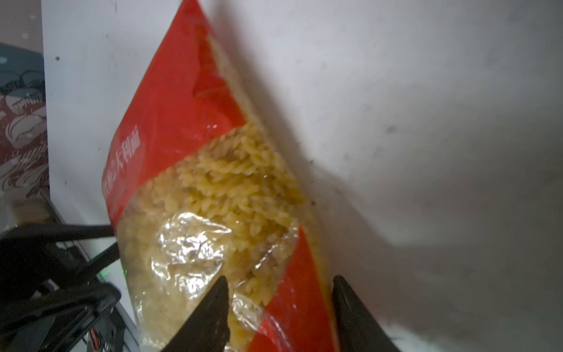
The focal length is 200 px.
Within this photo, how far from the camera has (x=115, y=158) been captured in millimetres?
132

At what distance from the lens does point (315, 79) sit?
0.10 metres

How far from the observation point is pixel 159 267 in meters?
0.11

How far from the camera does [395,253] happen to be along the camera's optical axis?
9.4 centimetres

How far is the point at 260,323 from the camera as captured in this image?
3.32 inches

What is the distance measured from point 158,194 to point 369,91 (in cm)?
11.7

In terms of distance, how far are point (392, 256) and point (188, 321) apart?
9.0 centimetres

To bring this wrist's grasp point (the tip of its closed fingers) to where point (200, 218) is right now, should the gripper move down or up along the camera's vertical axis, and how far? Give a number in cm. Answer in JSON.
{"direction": "up", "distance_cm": 2.9}

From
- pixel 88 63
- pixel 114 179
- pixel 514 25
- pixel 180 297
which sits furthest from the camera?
pixel 88 63

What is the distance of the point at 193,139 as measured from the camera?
101 mm

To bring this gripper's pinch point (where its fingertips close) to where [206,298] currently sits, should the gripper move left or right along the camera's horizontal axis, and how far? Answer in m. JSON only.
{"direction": "left", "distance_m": 0.028}

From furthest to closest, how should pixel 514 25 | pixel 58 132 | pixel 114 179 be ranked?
1. pixel 58 132
2. pixel 114 179
3. pixel 514 25

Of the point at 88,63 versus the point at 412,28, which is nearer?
the point at 412,28

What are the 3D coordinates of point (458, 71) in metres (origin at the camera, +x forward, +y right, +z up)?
(0.074, 0.067, 0.035)

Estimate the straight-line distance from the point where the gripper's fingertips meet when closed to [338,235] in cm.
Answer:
4.0

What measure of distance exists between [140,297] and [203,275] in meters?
0.06

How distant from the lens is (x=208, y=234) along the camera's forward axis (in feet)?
0.32

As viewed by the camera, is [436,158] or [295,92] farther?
[295,92]

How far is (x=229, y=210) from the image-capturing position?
0.307 feet

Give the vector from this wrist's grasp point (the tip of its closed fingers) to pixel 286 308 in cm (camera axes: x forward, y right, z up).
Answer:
(-1.3, 0.4, -0.2)

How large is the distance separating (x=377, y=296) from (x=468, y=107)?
3.48 inches

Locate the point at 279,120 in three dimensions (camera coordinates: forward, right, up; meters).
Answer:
(0.113, 0.000, 0.028)

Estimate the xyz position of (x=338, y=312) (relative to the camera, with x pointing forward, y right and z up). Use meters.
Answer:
(0.083, 0.024, -0.055)

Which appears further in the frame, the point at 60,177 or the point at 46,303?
the point at 60,177

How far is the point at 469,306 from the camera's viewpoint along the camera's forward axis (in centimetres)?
8.2

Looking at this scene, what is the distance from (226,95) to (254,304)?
3.65 inches
